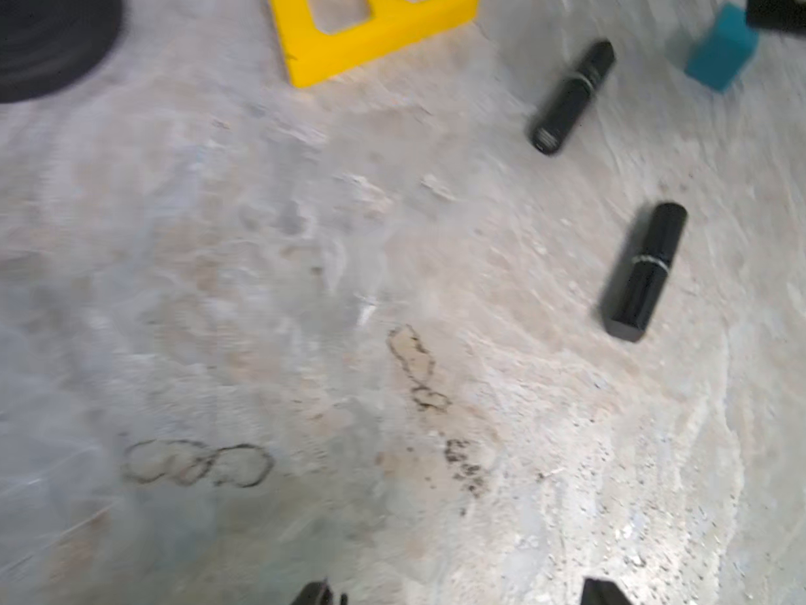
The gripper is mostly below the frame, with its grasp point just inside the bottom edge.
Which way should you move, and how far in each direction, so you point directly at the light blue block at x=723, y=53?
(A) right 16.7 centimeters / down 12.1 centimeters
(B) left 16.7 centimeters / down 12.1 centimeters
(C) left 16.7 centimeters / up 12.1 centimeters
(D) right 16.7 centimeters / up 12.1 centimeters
(D) right 16.7 centimeters / up 12.1 centimeters
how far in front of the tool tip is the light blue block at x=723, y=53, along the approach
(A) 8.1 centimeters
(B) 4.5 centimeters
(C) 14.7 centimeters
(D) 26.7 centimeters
(D) 26.7 centimeters
